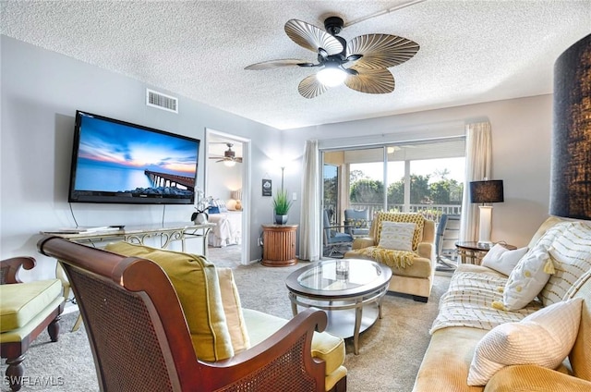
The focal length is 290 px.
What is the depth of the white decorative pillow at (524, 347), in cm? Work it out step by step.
Edges: (468, 369), (578, 326)
Physical size ≈ 38.9 cm
Size in pixels = √((578 - 468)² + (369 - 326)²) = 118 px
Depth = focal length × physical size / size in pixels = 290 × 38.9 / 118 = 95.6 cm
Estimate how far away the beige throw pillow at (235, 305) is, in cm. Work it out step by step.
Edges: (223, 267), (242, 350)
Physical size ≈ 31.5 cm
Size in pixels = √((242 - 223)² + (350 - 267)²) = 85 px
Depth = focal length × physical size / size in pixels = 290 × 31.5 / 85 = 107.5 cm
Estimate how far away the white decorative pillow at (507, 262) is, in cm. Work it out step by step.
Edges: (481, 265), (527, 247)
Physical size ≈ 43.9 cm
Size in pixels = √((527 - 481)² + (265 - 247)²) = 49 px
Depth = focal length × physical size / size in pixels = 290 × 43.9 / 49 = 259.8 cm
